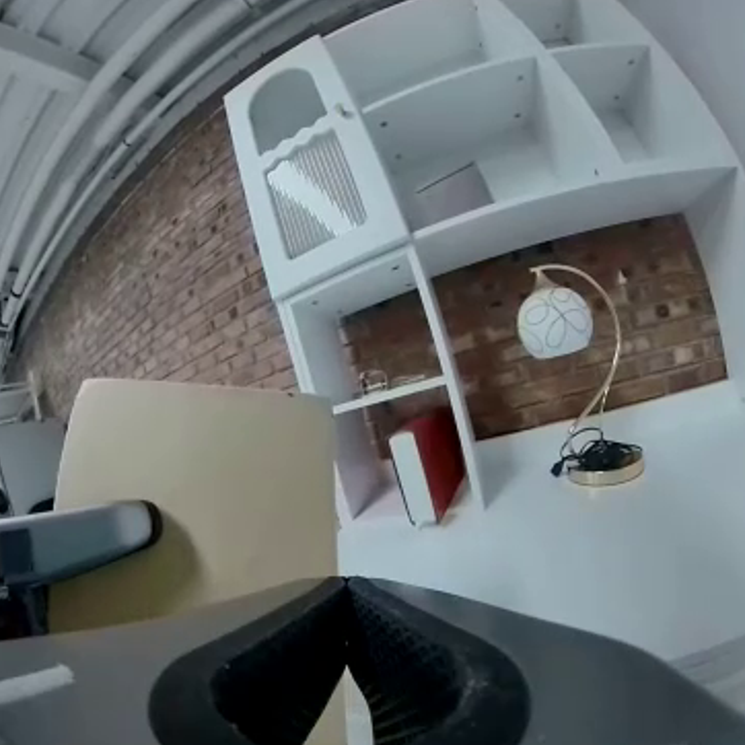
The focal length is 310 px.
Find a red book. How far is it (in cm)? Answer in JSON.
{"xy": [427, 451], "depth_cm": 52.6}
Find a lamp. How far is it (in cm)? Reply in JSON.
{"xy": [556, 324], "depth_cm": 44.7}
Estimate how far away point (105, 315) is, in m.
1.422
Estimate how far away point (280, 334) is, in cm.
100.6
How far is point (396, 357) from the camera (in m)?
0.861
